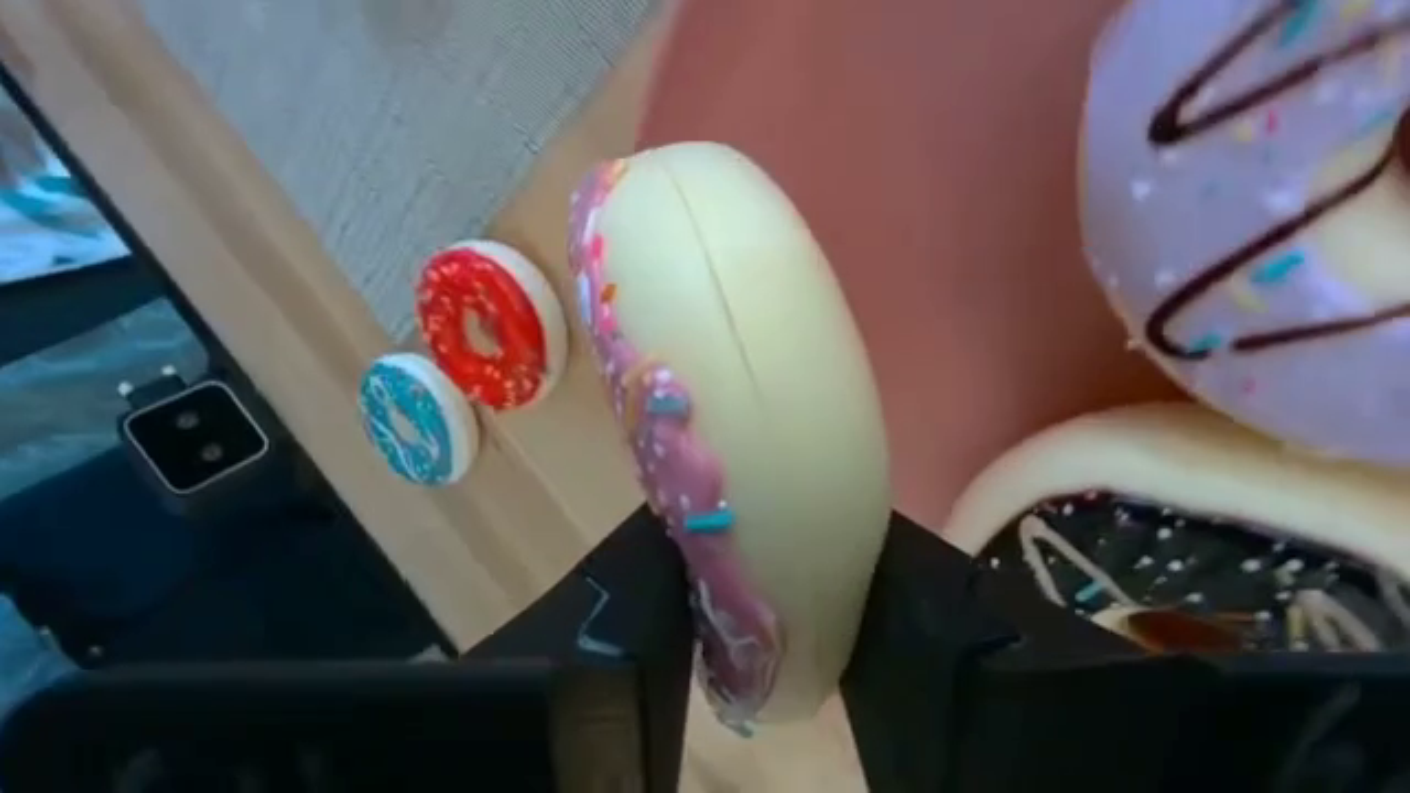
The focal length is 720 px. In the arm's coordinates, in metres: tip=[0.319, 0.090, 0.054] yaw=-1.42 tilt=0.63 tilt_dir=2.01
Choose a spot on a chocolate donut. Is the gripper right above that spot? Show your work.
Chocolate donut: at (1168, 573)
Going straight down, the gripper lands at: (906, 374)
Gap right in the image: about 0.052 m
Gap up in the image: about -0.002 m
Image right, in the arm's axes = (cos(yaw), sin(yaw)) = (cos(-1.42), sin(-1.42)) = (0.150, -0.989)
Image up, in the arm's axes = (-sin(yaw), cos(yaw)) = (0.989, 0.150)
Move = gap right * image right + gap up * image up = 0.052 * (0.150, -0.989) + (-0.002) * (0.989, 0.150) = (0.006, -0.052) m
New position = tip + move = (0.319, 0.090) + (0.006, -0.052) = (0.325, 0.038) m
Distance to move = sqrt(0.006^2 + (-0.052)^2) = 0.052 m
Lined up (within 0.02 m)? 0.052 >= 0.02, so no
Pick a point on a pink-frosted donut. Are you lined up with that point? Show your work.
Pink-frosted donut: at (739, 463)
Going straight down, the gripper lands at: (906, 374)
Gap right in the image: about 0.009 m (as if seen from straight overhead; perspective puts the point's pixel left of the landing spot)
Gap up in the image: about 0.028 m (as if seen from straight overhead; perspective puts the point's pixel below the landing spot)
Image right, in the arm's axes = (cos(yaw), sin(yaw)) = (cos(-1.42), sin(-1.42)) = (0.150, -0.989)
Image up, in the arm's axes = (-sin(yaw), cos(yaw)) = (0.989, 0.150)
Move = gap right * image right + gap up * image up = 0.009 * (0.150, -0.989) + 0.028 * (0.989, 0.150) = (0.029, -0.005) m
New position = tip + move = (0.319, 0.090) + (0.029, -0.005) = (0.348, 0.085) m
Distance to move = sqrt(0.029^2 + (-0.005)^2) = 0.029 m
Lined up (within 0.02 m)? 0.029 >= 0.02, so no
